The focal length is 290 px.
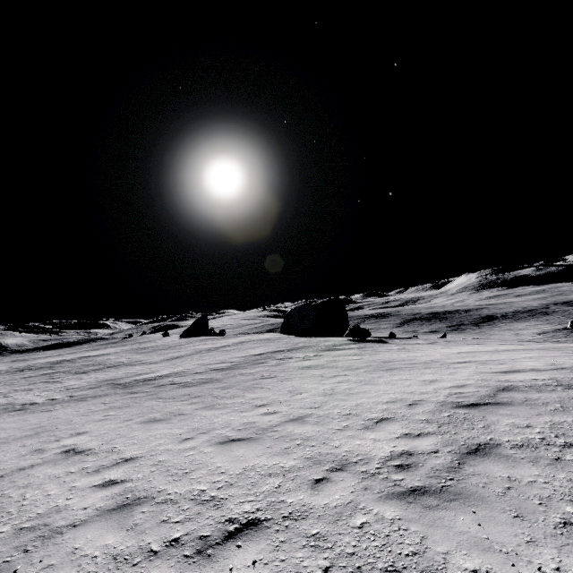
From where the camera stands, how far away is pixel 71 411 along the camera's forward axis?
1273cm

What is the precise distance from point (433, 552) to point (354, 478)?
159 centimetres

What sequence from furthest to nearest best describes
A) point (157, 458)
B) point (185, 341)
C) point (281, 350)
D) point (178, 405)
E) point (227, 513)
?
point (185, 341)
point (281, 350)
point (178, 405)
point (157, 458)
point (227, 513)

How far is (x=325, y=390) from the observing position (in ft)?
33.8

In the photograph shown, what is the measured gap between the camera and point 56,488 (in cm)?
546

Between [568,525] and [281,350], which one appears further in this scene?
[281,350]

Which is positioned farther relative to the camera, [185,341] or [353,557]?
[185,341]

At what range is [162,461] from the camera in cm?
602

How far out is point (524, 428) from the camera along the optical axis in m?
5.43

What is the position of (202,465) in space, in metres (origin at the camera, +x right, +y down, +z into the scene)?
(-1.63, 3.47, 5.57)

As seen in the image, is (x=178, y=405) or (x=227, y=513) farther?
(x=178, y=405)

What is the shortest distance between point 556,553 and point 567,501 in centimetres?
100

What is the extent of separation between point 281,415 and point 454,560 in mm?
5559

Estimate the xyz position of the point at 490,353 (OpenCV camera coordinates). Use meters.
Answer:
(10.64, 3.48, 14.97)

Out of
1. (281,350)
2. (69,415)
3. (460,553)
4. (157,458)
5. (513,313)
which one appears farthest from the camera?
(513,313)

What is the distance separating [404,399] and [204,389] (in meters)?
9.01

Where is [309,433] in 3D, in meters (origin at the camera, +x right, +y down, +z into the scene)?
(0.51, 3.31, 6.43)

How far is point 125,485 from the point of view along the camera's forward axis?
16.9 ft

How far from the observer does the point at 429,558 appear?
9.43 ft

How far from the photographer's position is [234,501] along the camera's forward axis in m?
4.22

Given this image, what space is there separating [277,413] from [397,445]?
3.83 m

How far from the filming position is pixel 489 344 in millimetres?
19703

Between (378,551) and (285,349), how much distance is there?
74.8ft
